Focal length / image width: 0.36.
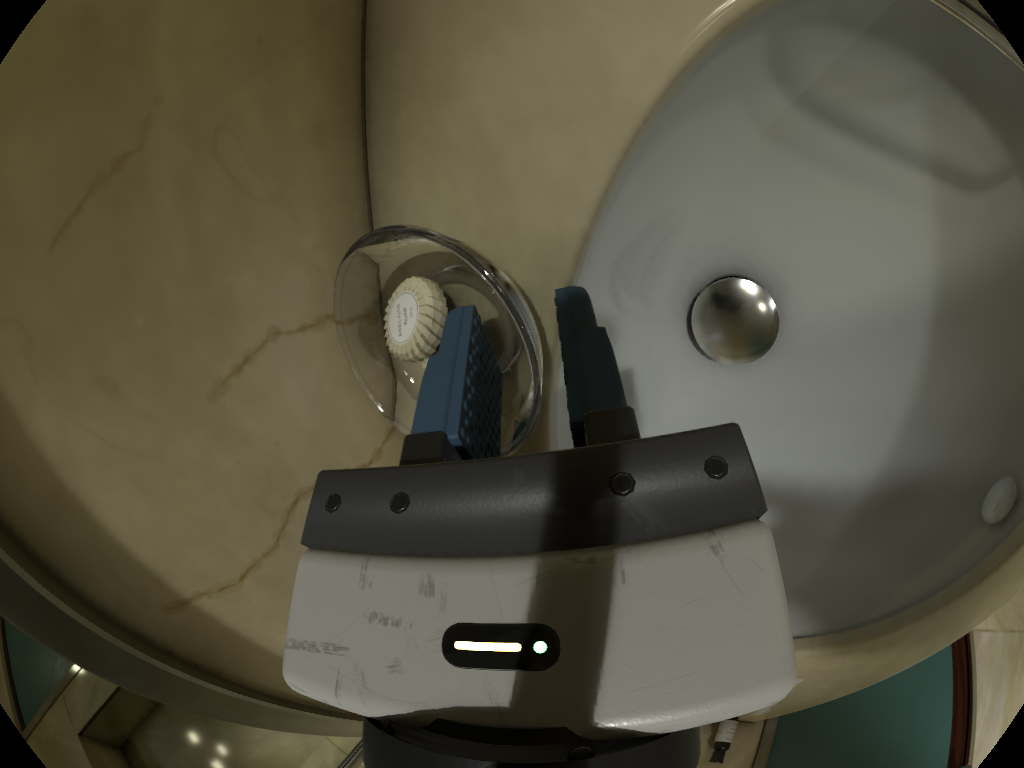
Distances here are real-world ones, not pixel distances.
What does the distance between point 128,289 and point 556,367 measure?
187 millimetres

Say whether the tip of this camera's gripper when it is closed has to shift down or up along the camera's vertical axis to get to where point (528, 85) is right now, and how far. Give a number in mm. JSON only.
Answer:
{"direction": "up", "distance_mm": 91}

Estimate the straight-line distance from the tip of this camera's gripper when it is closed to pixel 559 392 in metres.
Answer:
0.08

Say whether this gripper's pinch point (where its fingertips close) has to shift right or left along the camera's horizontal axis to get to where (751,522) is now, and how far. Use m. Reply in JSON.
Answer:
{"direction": "right", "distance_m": 0.035}

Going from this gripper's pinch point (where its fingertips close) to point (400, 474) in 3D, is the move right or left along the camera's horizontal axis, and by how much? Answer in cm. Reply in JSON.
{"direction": "left", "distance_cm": 2.8}

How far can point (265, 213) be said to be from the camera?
0.377 ft

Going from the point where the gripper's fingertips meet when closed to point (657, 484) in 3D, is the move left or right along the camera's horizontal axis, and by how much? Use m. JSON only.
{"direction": "right", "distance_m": 0.020}

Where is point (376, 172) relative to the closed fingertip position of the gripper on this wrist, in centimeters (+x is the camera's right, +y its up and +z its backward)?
(-7.2, 8.8, -2.0)

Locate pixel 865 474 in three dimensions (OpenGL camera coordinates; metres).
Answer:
(0.296, -0.076, -0.195)

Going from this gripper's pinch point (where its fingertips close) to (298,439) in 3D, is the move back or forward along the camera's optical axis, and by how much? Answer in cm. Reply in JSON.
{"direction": "forward", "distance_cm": 3.8}

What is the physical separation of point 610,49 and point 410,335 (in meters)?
0.14

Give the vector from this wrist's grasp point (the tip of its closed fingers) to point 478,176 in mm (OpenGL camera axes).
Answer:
(-19, 67, 0)

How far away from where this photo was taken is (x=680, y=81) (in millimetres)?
85

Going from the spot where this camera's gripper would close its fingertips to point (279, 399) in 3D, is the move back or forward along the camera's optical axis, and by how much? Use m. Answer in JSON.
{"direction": "forward", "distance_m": 0.022}

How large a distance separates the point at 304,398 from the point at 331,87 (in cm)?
15.4

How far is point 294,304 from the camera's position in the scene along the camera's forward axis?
0.476 feet

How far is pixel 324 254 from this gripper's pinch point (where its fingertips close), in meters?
0.11

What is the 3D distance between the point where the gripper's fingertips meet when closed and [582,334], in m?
0.04

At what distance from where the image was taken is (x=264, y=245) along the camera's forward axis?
0.12 m

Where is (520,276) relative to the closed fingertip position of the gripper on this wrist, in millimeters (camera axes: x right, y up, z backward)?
(-1, 28, -17)
